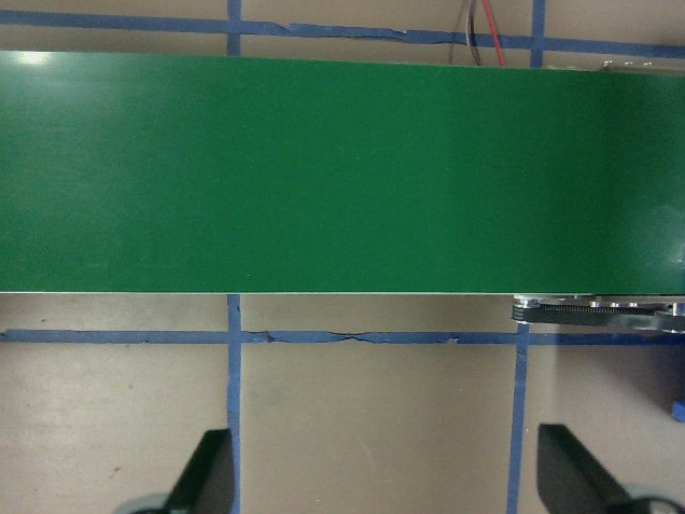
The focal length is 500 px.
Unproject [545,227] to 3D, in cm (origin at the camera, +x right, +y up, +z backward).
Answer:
(13.7, 2.0, -33.7)

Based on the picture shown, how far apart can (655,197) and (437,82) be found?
0.559 feet

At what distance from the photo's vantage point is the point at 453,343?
419 mm

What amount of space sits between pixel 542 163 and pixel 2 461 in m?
0.47

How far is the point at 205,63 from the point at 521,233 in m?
0.23

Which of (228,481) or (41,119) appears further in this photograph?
(41,119)

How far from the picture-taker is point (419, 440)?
0.43 m

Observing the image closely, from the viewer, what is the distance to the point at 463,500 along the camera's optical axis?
1.432 feet

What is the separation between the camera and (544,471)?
140 mm

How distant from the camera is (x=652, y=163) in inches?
13.41

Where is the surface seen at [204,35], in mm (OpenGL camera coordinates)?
(-104, 166, -375)

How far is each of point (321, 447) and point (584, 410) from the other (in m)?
0.23

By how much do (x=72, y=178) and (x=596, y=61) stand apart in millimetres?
395

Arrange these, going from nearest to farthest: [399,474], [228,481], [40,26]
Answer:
1. [228,481]
2. [40,26]
3. [399,474]

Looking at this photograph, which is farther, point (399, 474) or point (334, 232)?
point (399, 474)

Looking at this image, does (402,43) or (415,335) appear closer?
(402,43)

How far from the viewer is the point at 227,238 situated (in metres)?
0.32

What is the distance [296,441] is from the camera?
41.9 centimetres

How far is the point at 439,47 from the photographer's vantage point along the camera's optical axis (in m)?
0.39

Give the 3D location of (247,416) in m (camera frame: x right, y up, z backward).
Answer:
(-0.079, -0.131, -0.414)

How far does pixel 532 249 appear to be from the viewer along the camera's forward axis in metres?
0.34

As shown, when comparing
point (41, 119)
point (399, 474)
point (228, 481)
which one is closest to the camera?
point (228, 481)

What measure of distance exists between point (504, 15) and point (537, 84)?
0.09 meters
